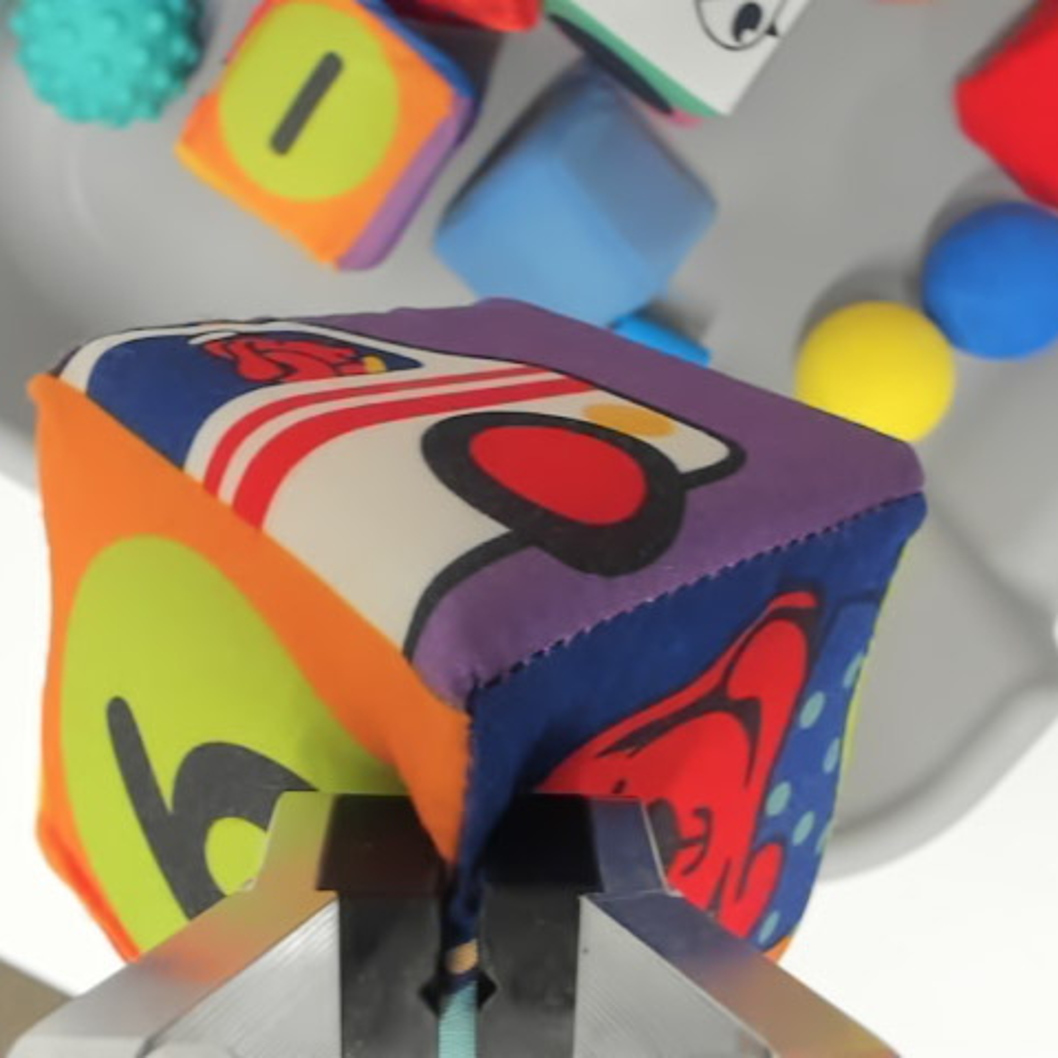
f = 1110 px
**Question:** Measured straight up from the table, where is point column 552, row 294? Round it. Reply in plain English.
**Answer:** Its height is 0.04 metres.

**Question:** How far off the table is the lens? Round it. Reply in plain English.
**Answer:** It's 0.50 metres up.

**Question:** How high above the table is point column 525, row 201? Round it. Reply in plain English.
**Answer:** It's 0.05 metres up.

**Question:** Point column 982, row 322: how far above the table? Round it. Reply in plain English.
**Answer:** It's 0.05 metres up.

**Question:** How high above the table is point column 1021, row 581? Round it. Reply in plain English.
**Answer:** Its height is 0.07 metres.

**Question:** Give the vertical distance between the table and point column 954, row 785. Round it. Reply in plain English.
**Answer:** Its height is 0.12 metres.

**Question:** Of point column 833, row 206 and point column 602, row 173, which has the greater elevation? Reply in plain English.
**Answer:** Point column 602, row 173 is higher.

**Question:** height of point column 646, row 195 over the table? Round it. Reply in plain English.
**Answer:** It's 0.03 metres up.

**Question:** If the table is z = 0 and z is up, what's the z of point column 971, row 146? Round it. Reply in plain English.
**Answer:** It's 0.00 metres up.

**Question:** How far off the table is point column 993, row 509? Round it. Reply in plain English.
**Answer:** Its height is 0.04 metres.

